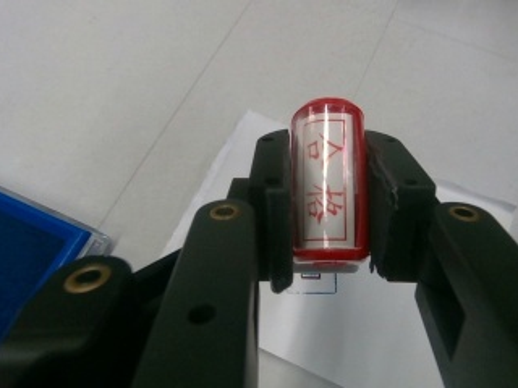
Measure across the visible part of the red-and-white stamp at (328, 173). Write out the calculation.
True span ≈ 4.9 cm
Opposite edges: (327, 97), (331, 260)
Span in the image = √((331 − 327)² + (260 − 97)²) = 163 px
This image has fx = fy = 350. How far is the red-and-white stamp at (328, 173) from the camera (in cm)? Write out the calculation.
Depth = focal length × true span / span in the image = 350 × 4.9 / 163 = 10.5 cm
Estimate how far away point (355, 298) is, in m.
0.168
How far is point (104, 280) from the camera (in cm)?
6.1
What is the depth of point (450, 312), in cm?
7.6
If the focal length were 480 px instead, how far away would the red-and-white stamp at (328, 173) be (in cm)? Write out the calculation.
Depth = focal length × true span / span in the image = 480 × 4.9 / 163 = 14.4 cm
